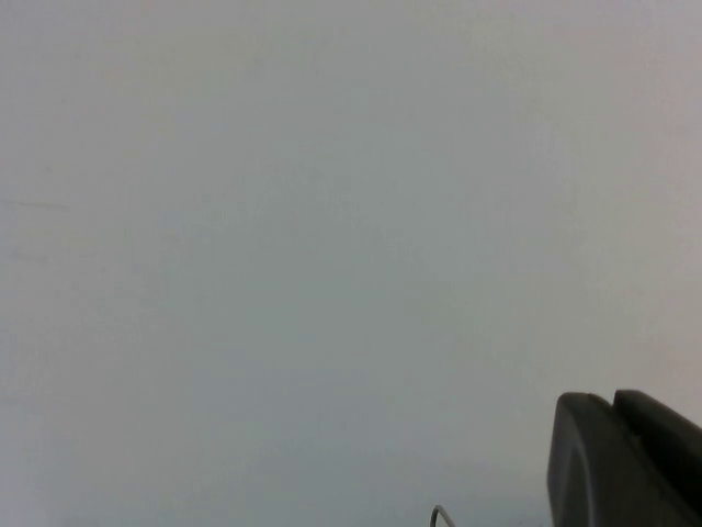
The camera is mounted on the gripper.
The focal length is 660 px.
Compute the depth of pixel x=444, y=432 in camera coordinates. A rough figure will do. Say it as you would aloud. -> five hundred twelve millimetres
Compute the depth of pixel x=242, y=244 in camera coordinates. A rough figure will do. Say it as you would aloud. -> five hundred eighteen millimetres
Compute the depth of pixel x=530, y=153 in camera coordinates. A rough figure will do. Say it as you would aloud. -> four hundred ninety millimetres
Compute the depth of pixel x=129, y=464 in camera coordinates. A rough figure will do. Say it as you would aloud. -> five hundred forty-one millimetres
